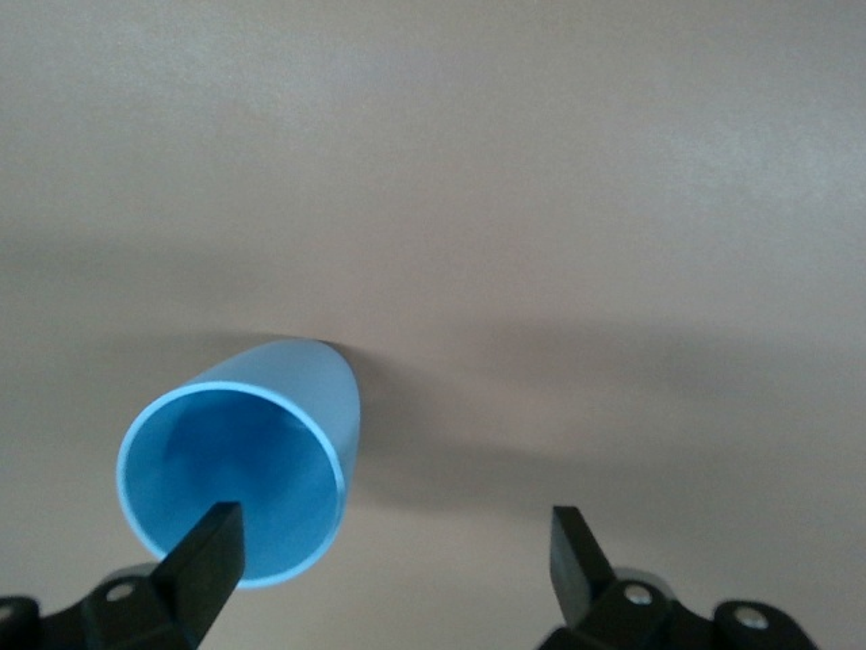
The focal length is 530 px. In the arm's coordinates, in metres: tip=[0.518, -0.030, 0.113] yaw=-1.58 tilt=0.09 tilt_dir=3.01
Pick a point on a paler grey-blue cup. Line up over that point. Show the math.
Paler grey-blue cup: pixel (260, 432)
Going straight down, the gripper lands at: (416, 395)
Offset right in the picture ~ -0.078 m
Offset up in the picture ~ -0.013 m
Picture right, in the arm's axes = (cos(yaw), sin(yaw)) = (cos(-1.58), sin(-1.58)) = (-0.009, -1.000)
Picture up, in the arm's axes = (-sin(yaw), cos(yaw)) = (1.000, -0.009)
Move = offset right * picture right + offset up * picture up = -0.078 * (-0.009, -1.000) + (-0.013) * (1.000, -0.009) = (-0.012, 0.078) m
Target = tip + move = (0.518, -0.030) + (-0.012, 0.078) = (0.506, 0.048) m
Distance to move = sqrt((-0.012)**2 + 0.078**2) = 0.079 m
Lined up to begin with (within 0.02 m)? 0.079 >= 0.02, so no
